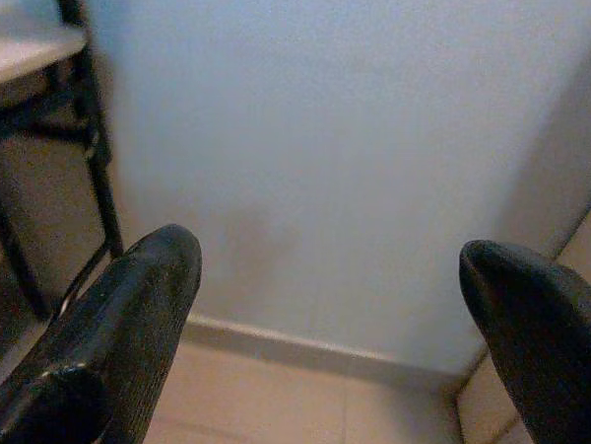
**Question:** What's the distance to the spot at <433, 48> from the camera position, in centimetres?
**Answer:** 47.8 centimetres

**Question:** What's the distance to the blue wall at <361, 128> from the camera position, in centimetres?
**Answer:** 55.4 centimetres

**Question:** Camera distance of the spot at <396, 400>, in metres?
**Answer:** 0.860 metres

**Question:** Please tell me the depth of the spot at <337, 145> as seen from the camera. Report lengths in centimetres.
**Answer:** 57.5 centimetres

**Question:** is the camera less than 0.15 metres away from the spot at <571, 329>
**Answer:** yes

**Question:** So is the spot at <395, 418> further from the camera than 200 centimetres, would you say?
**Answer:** no

